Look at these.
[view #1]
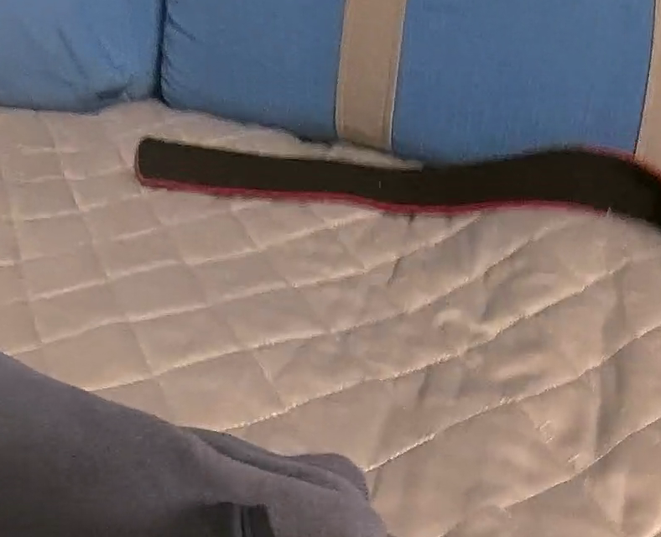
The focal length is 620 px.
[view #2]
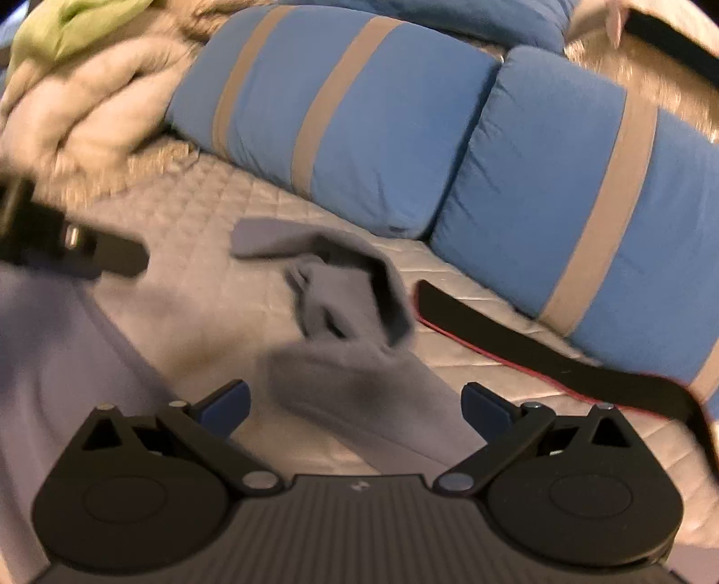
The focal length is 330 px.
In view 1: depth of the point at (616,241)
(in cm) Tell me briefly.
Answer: Close to 36.2 cm.
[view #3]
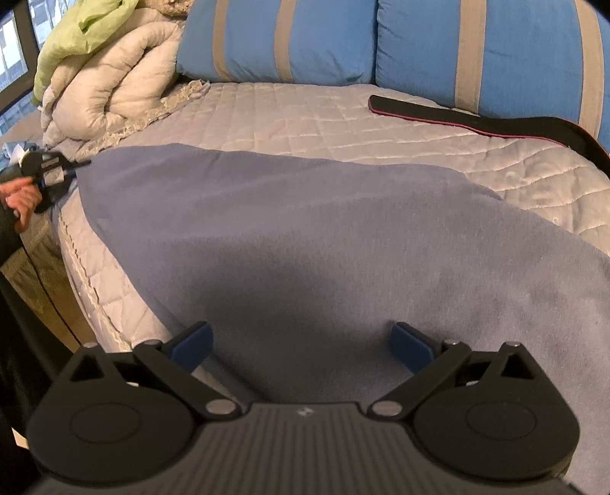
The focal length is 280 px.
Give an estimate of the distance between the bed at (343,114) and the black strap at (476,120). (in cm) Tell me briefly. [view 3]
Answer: 20.9 cm
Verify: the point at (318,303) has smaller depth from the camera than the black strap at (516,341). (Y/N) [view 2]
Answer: Y
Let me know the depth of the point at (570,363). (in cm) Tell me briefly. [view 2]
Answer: 28.8 cm.
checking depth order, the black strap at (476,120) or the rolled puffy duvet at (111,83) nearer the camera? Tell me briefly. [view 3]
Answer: The black strap is closer to the camera.
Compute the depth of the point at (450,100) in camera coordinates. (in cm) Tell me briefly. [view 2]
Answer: Estimated at 35.9 cm.
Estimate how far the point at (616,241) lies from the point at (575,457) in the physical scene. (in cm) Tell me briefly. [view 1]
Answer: I'd say 16.8 cm.
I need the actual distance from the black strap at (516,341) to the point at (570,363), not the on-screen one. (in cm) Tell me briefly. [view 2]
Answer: Best guess: 6.6 cm.
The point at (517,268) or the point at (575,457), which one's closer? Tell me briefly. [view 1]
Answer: The point at (575,457) is closer to the camera.
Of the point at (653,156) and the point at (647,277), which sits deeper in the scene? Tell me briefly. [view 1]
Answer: That's the point at (653,156).
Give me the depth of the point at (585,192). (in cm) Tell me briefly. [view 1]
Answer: Close to 38.3 cm.
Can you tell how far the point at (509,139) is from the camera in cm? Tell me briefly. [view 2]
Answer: Approximately 31.3 cm.
